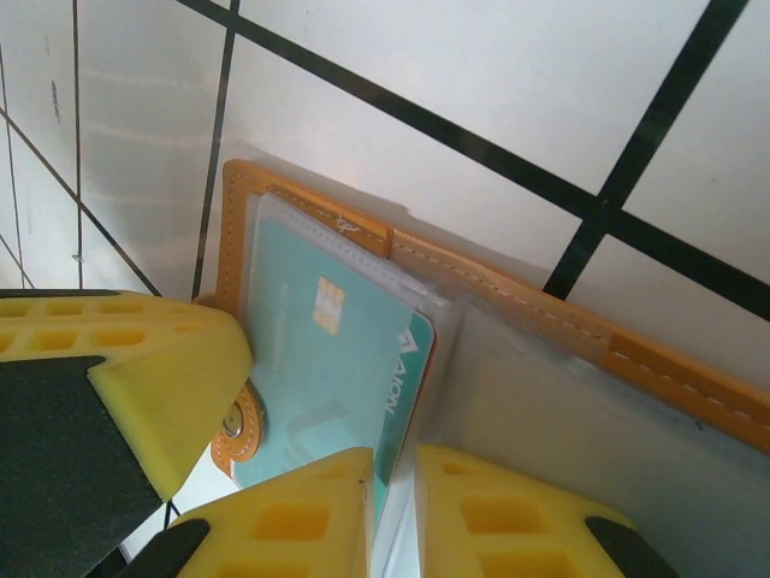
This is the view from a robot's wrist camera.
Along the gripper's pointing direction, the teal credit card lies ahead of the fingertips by 0.018m.
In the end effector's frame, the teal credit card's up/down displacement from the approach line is 0.017m up.
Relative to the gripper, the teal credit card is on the left.
